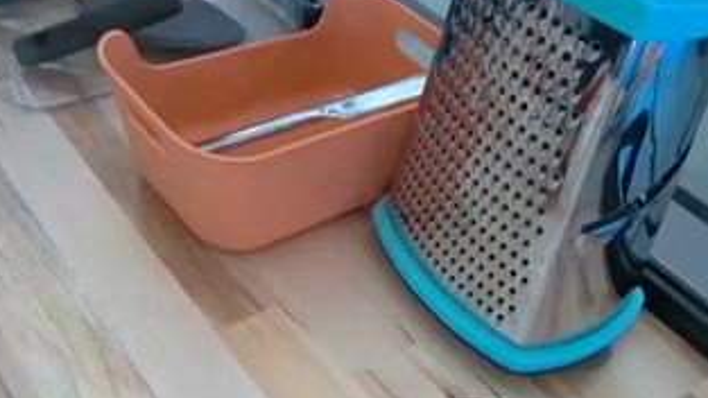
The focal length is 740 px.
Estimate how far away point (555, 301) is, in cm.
36.9
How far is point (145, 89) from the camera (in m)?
0.445
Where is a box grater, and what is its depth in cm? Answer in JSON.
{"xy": [586, 145], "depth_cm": 31.0}
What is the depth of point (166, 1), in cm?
51.6
